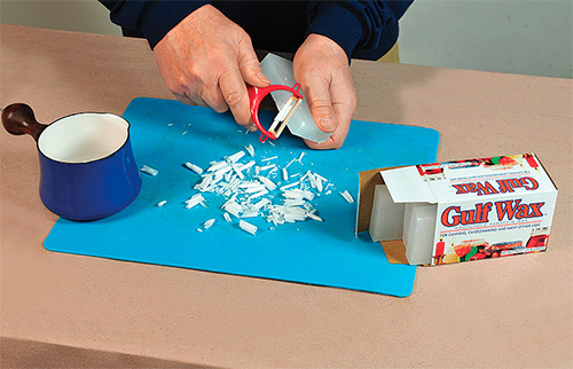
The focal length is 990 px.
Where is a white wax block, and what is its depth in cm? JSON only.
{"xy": [280, 97], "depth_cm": 102.8}
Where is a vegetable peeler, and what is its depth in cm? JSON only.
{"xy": [282, 111], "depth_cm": 99.5}
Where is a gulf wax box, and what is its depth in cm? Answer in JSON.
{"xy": [460, 209], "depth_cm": 85.0}
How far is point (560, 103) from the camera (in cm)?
109.9
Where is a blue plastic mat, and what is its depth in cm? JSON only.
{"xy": [226, 238], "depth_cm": 91.9}
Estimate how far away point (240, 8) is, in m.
1.20
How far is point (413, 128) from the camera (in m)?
1.06
